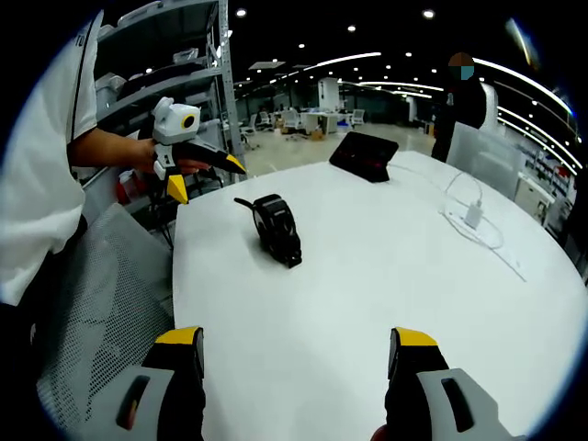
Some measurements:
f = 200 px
1. How far away does the spot at pixel (138, 296) sit from the point where this was shot?
A: 0.211m
B: 0.775m
C: 1.487m
D: 0.404m
A: 0.211m
2. Give the 3D distance separating the spot at pixel (141, 297) and the spot at pixel (232, 209).
A: 0.141m
B: 0.283m
B: 0.283m
3. Guess how far the spot at pixel (286, 236) is from the lens.
A: 0.111m
B: 0.174m
C: 0.273m
C: 0.273m
4. Need to know the nearer one: the spot at pixel (141, 297) or the spot at pixel (232, 209).
A: the spot at pixel (141, 297)
B: the spot at pixel (232, 209)
A: the spot at pixel (141, 297)
5. What distance is there between the spot at pixel (318, 165) and the spot at pixel (286, 236)?
A: 0.053m
B: 0.216m
C: 0.434m
D: 0.107m
C: 0.434m
6. Depth reading at the spot at pixel (305, 384)?
A: 0.314m
B: 0.154m
B: 0.154m
